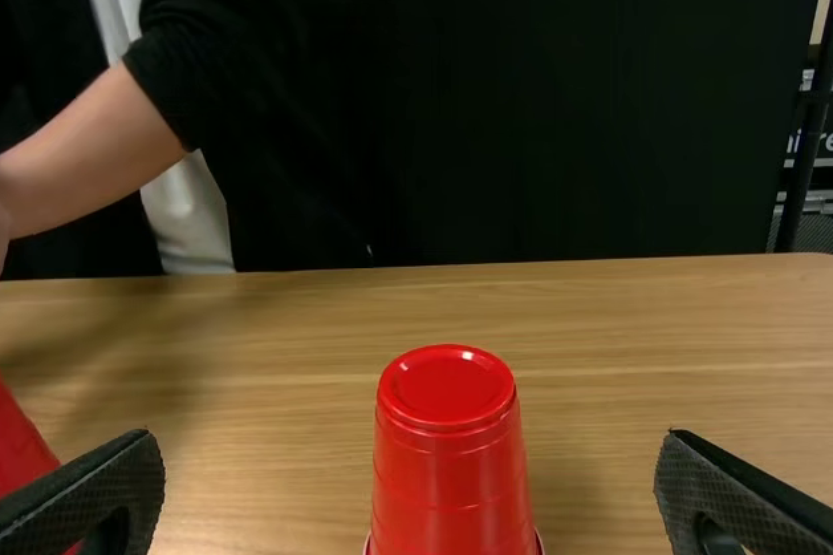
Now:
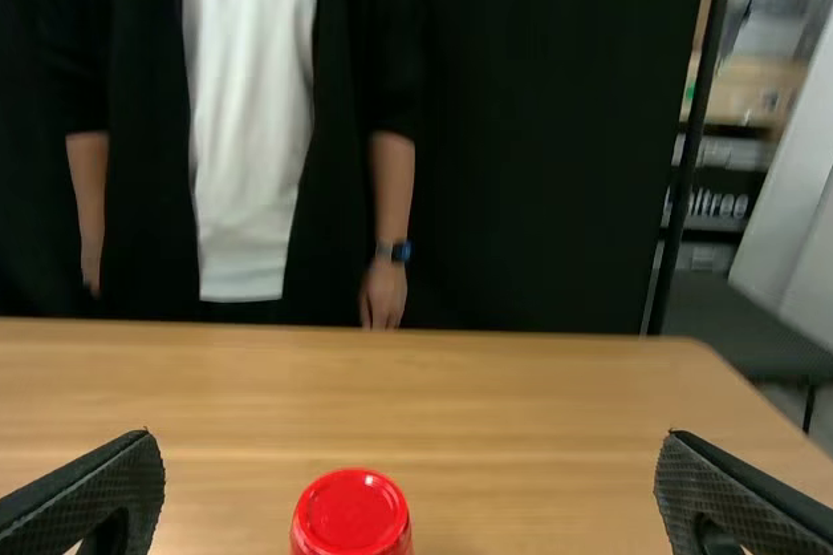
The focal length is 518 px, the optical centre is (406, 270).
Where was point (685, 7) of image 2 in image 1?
out of view
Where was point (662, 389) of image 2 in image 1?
[792, 300]
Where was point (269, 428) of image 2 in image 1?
[349, 351]
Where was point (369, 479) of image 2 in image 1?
[467, 354]
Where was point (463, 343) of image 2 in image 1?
[551, 267]
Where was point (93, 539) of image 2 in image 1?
on the gripper
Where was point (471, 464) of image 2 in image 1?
[573, 378]
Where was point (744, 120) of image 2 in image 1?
out of view
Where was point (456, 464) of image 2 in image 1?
[557, 378]
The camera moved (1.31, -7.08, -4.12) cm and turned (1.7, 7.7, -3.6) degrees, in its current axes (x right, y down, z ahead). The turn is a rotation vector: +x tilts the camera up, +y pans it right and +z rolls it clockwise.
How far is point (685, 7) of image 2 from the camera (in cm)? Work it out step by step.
In image 1: out of view, so can't triangulate
Estimated depth ≈ 68.2 cm
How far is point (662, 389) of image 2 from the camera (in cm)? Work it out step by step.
In image 1: (792, 300)
Lens distortion: small
Without the rotation = (792, 300) rotated by (-1.7, -7.7, 3.6) degrees = (691, 333)
Parallax in y = 333 − 389 = -56 px
Pixels from centre = 333 − 270 = 63 px
Depth = (focal length × move down − pixels from centre × move ahead) / parallax = (518 × (-7.08) − 63 × (-4.12)) / (-56) = (-3667.44 − (-259.56)) / (-56) = -3407.88 / (-56) = 60.9 cm
